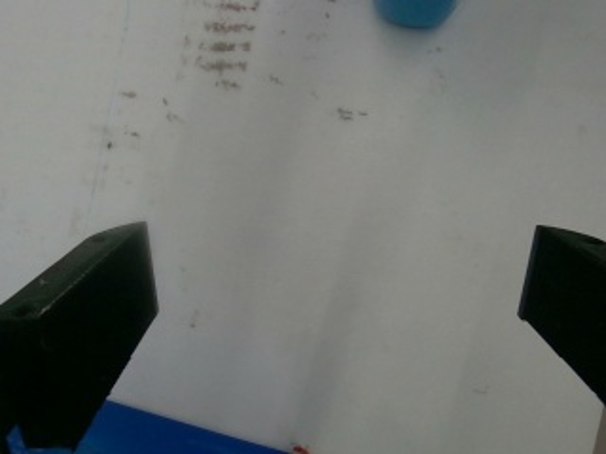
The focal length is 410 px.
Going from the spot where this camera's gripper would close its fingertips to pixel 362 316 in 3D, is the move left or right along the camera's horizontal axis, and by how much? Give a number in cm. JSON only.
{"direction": "right", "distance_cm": 2.5}

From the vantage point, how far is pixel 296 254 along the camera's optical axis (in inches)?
8.94

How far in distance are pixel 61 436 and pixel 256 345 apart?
0.17 metres

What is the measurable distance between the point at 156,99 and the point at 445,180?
0.17m

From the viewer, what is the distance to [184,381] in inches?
9.09

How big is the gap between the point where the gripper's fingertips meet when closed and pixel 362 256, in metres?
0.11

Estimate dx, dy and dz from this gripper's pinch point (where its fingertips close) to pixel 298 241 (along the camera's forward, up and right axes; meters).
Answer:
(0.114, 0.000, -0.010)

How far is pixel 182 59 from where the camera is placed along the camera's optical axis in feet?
0.77

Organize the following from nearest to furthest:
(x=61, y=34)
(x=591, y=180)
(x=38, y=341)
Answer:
(x=38, y=341), (x=591, y=180), (x=61, y=34)

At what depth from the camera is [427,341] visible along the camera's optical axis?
22.0 centimetres

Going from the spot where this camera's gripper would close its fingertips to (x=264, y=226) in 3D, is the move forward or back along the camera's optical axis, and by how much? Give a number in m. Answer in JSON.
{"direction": "forward", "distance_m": 0.115}

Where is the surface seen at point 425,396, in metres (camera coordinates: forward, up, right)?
(0.220, -0.091, 0.065)

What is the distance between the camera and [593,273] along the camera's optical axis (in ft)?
0.25

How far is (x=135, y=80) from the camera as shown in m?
0.24

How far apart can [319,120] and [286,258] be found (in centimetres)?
7.8

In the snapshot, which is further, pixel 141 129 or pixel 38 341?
pixel 141 129

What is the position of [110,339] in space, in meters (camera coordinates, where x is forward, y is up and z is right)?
(0.080, -0.022, -0.038)

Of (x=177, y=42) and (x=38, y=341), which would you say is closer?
(x=38, y=341)

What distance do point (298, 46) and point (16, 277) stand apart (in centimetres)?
21.4

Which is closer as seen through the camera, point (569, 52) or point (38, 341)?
point (38, 341)

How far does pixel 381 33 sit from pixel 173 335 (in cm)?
20.5

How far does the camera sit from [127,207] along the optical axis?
23.6cm

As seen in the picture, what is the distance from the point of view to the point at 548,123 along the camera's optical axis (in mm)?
218

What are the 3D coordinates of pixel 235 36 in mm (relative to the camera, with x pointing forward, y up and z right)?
(233, 108, -38)

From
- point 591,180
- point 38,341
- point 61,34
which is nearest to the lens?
point 38,341

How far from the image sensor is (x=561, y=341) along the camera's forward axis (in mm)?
86

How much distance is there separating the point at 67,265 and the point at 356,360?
17.6 cm
